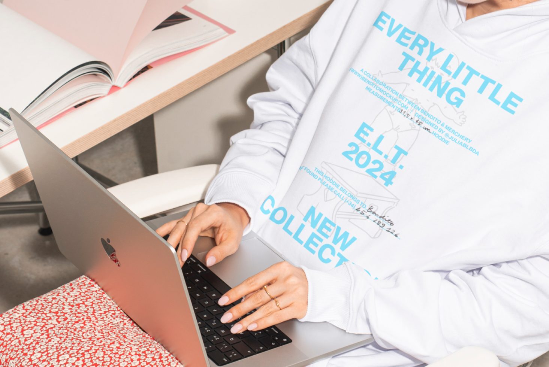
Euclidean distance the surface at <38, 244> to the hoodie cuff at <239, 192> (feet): 3.1
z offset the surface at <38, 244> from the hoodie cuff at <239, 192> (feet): 2.6
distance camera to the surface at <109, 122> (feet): 5.5
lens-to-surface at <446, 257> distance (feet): 5.0
